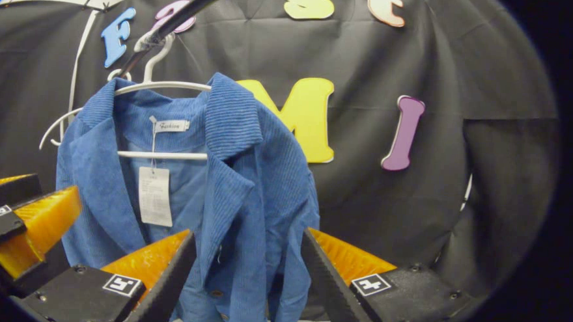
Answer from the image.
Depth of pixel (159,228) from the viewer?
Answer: About 0.247 meters from the camera.
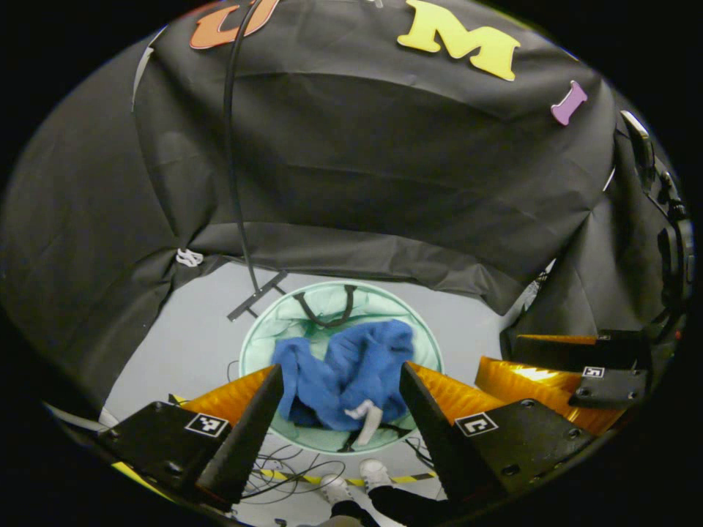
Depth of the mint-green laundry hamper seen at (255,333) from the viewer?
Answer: About 0.353 meters from the camera.
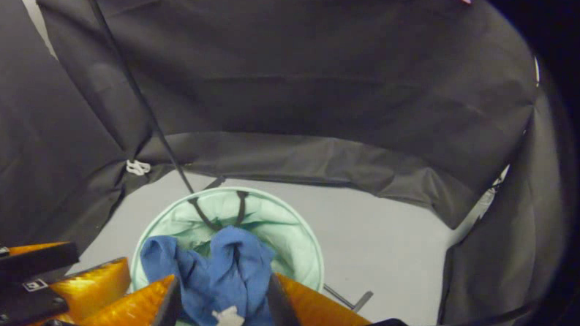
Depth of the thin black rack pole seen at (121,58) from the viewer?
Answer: About 0.417 meters from the camera.
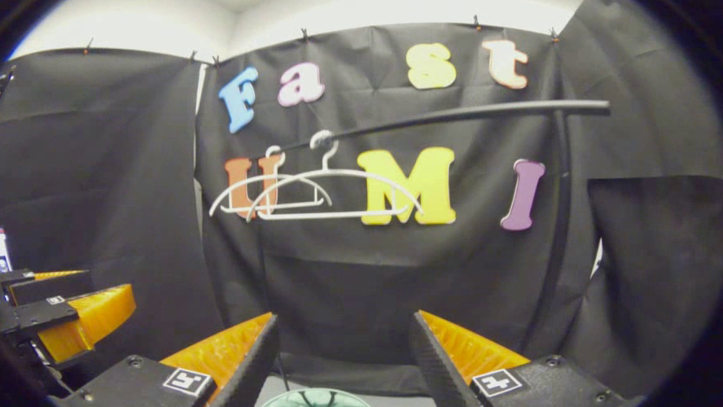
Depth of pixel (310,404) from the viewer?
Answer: About 0.581 meters from the camera.
